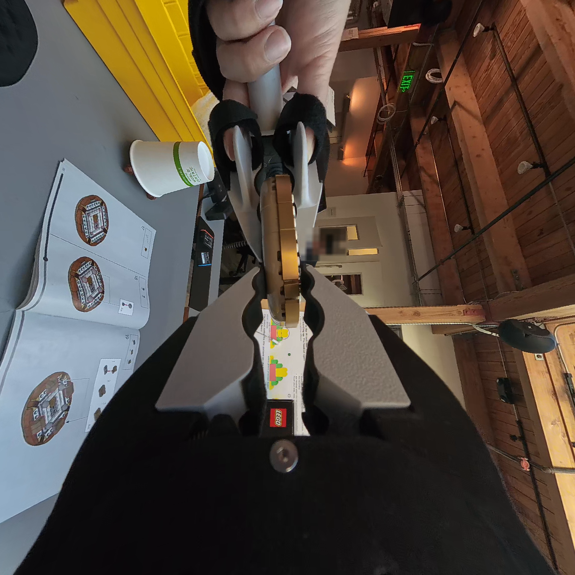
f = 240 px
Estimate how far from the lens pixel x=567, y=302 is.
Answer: Close to 71.3 inches.
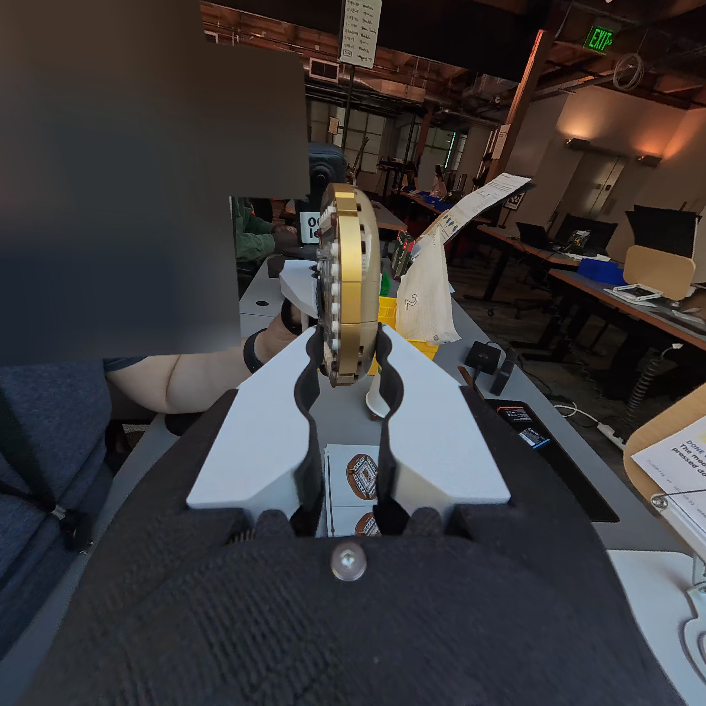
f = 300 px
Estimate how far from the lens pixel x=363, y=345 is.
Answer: Close to 4.9 inches.
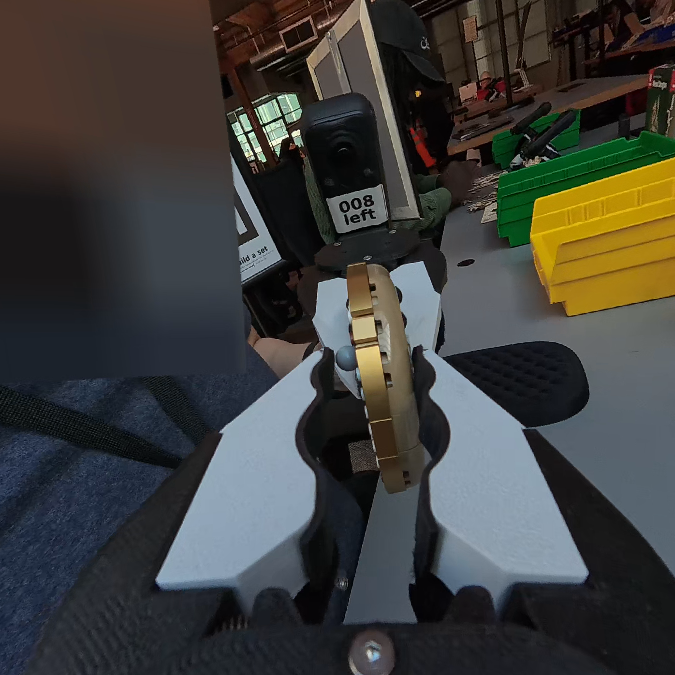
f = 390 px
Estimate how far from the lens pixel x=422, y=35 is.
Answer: Close to 45.3 inches.
